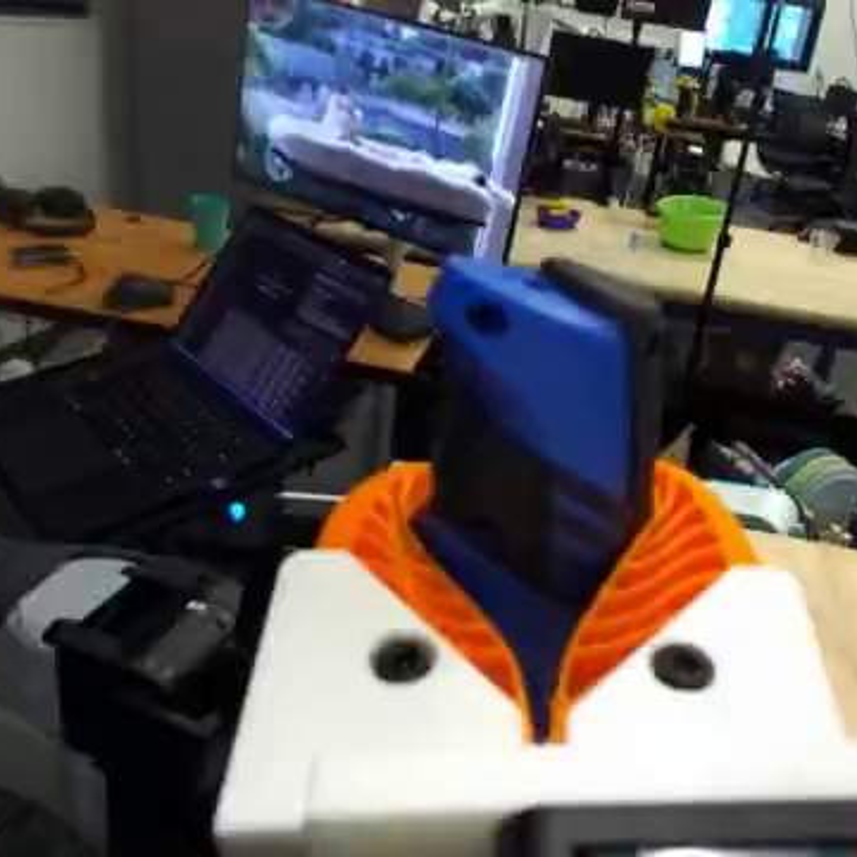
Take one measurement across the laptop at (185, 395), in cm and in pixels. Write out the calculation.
True span ≈ 42.5 cm
Endpoints: (17, 506), (382, 265)
Apparent span = √((382 − 17)² + (506 − 265)²) = 437 px
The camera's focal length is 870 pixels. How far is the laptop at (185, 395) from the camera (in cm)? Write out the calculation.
Distance from the camera = focal length × true span / apparent span = 870 × 42.5 / 437 = 84.6 cm
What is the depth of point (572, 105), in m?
5.73
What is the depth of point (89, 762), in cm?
37.3
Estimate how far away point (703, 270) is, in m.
2.57
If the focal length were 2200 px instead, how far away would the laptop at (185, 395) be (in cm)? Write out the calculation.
Distance from the camera = focal length × true span / apparent span = 2200 × 42.5 / 437 = 214.0 cm
